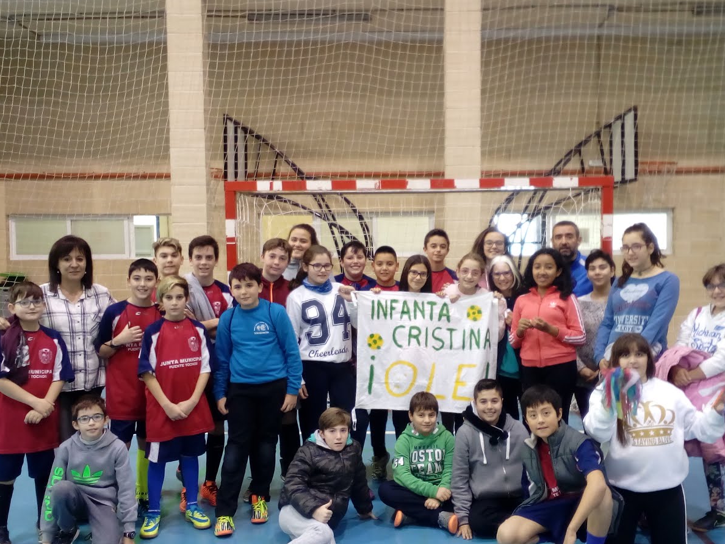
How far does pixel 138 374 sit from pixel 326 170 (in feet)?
21.7

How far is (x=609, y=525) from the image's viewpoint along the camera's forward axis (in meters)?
2.81

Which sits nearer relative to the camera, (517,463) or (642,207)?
(517,463)

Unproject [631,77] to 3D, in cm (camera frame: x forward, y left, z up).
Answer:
(956, -388, 279)

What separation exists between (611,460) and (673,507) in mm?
347

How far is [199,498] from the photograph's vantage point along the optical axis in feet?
13.6

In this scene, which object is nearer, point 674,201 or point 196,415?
point 196,415

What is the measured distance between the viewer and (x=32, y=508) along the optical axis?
4.11 meters

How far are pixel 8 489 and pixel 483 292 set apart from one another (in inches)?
112

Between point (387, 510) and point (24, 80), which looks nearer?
point (387, 510)

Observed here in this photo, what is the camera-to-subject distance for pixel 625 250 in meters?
3.71

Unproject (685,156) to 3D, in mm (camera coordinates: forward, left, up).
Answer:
(9571, -4708, 1681)

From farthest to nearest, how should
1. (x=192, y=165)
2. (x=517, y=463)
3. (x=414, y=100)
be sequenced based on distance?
(x=414, y=100)
(x=192, y=165)
(x=517, y=463)

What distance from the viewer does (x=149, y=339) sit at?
364cm

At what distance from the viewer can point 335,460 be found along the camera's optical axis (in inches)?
139

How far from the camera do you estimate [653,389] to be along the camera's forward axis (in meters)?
3.10

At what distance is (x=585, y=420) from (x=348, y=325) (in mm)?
1704

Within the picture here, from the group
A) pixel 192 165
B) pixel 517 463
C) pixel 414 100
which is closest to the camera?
pixel 517 463

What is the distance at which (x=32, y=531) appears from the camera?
375 cm

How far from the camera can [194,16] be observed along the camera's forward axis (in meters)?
8.34

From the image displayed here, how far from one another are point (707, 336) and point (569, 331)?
722 mm

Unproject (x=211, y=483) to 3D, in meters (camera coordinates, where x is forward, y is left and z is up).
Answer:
(4.19, 0.94, -1.32)

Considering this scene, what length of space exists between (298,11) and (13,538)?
7062 millimetres
